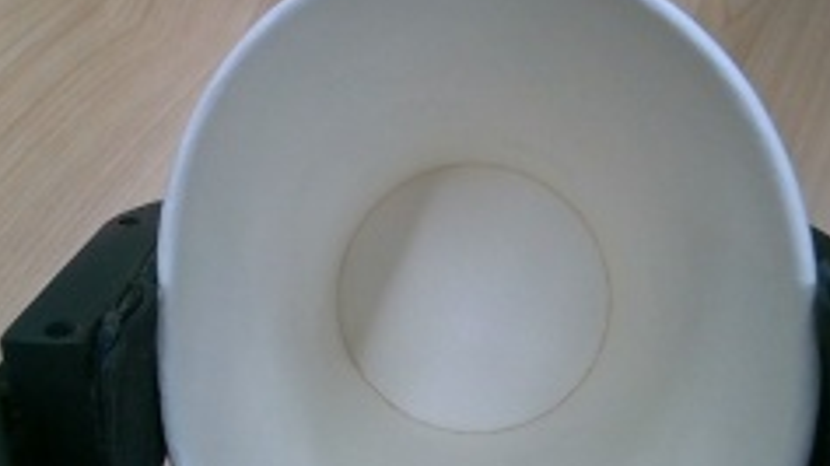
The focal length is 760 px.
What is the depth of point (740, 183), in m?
0.086
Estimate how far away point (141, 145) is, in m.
0.240
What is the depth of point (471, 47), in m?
0.095
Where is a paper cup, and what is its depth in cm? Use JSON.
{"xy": [488, 327], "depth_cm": 12.4}
